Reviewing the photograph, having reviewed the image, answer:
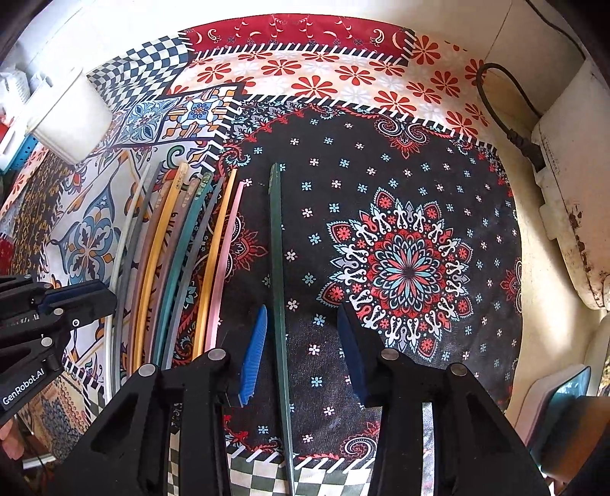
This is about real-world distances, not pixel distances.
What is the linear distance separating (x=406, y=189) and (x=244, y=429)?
0.603ft

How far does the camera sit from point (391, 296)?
127 mm

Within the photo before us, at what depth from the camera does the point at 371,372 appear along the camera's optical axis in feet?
0.230

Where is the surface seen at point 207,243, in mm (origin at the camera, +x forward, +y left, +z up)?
(137, 55, 5)

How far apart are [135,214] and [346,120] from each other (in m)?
0.177

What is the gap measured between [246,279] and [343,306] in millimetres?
56

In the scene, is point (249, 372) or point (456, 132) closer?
point (249, 372)

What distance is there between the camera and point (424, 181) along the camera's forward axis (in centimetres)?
14.6

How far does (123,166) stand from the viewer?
157 mm

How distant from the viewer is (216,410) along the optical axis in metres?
0.055

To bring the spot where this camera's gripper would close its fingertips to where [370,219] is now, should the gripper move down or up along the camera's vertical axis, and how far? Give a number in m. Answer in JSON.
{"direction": "up", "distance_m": 0.056}

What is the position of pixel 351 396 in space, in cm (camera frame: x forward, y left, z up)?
(11.2, -3.0, -8.1)

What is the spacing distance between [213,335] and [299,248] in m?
0.070

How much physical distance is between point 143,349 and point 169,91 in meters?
0.246

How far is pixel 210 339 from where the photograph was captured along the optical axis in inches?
4.68

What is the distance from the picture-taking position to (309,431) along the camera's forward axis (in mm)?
107

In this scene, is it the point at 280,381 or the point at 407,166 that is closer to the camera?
the point at 280,381

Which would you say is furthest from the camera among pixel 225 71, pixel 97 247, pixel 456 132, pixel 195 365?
pixel 225 71

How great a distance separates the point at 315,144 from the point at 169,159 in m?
0.114

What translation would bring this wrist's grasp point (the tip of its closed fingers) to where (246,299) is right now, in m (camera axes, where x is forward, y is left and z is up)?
(-0.001, 0.030, 0.010)

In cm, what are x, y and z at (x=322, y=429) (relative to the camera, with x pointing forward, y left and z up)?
(10.7, -1.4, -10.2)

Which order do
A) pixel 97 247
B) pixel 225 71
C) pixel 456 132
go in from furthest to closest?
pixel 225 71 → pixel 456 132 → pixel 97 247

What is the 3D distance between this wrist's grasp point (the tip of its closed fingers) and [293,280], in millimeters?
21

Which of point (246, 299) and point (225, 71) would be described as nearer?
point (246, 299)

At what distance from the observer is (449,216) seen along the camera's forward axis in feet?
0.451

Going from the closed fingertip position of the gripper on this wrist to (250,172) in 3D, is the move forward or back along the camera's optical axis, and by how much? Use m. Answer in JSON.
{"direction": "forward", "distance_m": 0.019}

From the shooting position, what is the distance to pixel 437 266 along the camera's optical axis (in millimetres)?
129
